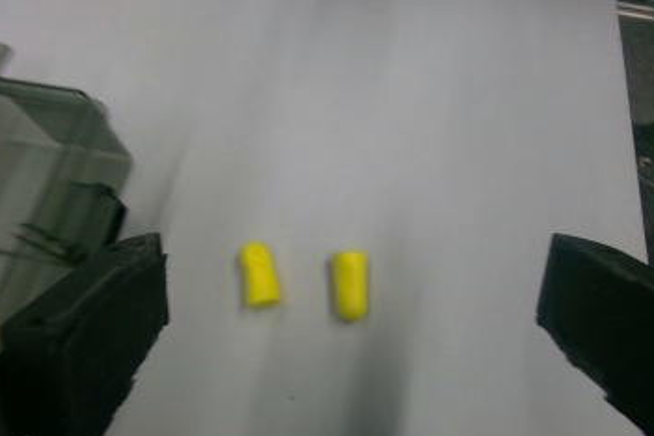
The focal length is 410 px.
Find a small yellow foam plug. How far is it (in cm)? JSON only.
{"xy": [263, 293], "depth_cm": 14.3}
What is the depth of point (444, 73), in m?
0.194
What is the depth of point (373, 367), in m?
0.147
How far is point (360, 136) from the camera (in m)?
0.180
